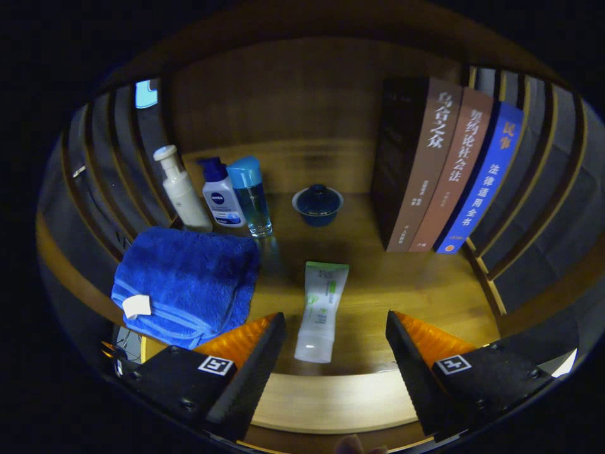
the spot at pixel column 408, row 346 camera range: 8.2 cm.
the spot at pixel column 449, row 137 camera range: 14.2 cm.
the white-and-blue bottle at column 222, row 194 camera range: 29.0 cm.
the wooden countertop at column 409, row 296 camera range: 22.3 cm.
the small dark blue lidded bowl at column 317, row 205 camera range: 30.3 cm.
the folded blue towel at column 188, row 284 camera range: 19.1 cm.
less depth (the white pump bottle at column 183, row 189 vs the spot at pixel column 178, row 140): The white pump bottle at column 183, row 189.
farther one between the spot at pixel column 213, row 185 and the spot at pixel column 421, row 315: The spot at pixel column 213, row 185.
